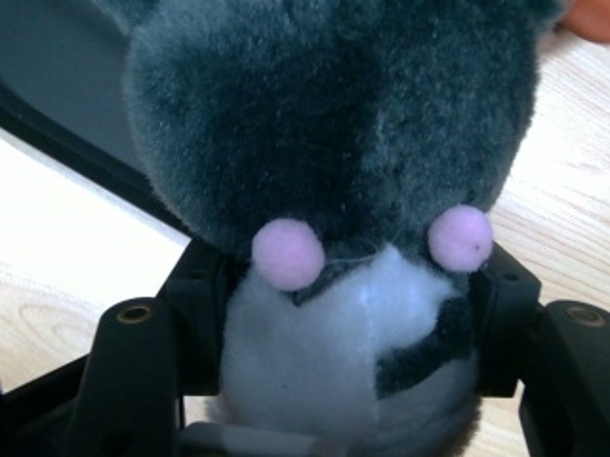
**Say the depth of the black oval tray at <21, 77>. Answer in centimetres. Digits only.**
21.5

**How far from the plush toy at <336, 191> is the black oval tray at <21, 77>, in centimetres? Digits only.**
22.9

**What's the distance to point <90, 218> from the camera position, in centimetres? Digits only.**
22.5

**Point <61, 355>: how much farther than the plush toy at <336, 191>, in centimetres? Digits only.**
17.1

**Which object lies further away from the lens, point <100, 301> or point <182, 111>?**
point <100, 301>

**Where along the depth axis is point <494, 364>, counting from the camera, in centimetres? Digits only.**
7.7

